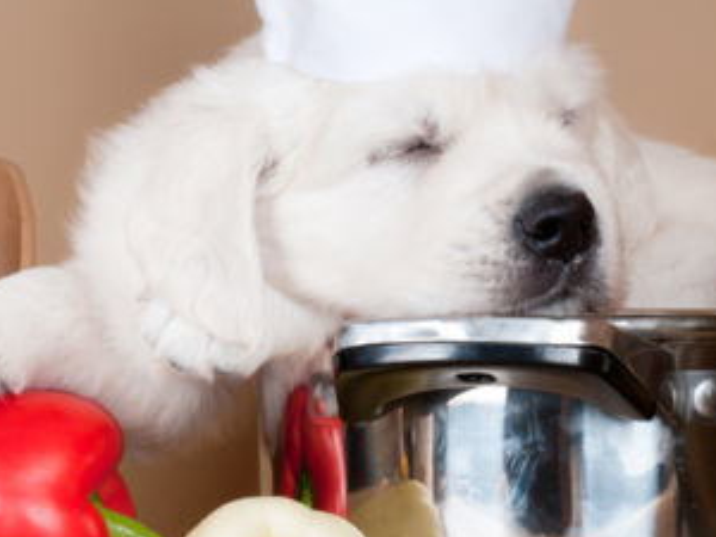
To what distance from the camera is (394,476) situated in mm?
2011

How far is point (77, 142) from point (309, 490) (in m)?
1.44

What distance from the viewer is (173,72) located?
3463mm

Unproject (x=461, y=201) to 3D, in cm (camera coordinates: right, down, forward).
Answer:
(11, -7, 212)

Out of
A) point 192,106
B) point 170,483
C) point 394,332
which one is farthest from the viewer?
point 170,483

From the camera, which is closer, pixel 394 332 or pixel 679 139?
pixel 394 332

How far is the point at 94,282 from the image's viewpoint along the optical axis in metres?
2.36

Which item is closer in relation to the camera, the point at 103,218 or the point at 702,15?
the point at 103,218

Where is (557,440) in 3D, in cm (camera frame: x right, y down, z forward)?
(18, 16, 193)

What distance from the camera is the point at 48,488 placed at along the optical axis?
7.39ft

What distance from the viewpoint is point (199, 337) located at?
216cm

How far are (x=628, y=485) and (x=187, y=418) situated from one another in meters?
0.70

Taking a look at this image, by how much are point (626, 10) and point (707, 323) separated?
5.18 feet

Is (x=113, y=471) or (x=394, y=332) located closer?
(x=394, y=332)

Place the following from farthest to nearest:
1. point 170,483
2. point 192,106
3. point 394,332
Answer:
point 170,483
point 192,106
point 394,332

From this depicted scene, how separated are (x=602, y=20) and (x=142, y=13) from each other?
765mm

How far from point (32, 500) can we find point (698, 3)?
1664mm

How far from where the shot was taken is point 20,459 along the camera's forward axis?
2261mm

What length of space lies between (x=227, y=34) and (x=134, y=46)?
6.2 inches

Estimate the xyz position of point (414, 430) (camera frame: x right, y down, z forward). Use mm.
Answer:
(53, 153, 1983)

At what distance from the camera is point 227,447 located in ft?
9.58

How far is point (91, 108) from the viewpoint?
11.3 feet

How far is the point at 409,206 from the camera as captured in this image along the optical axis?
218cm
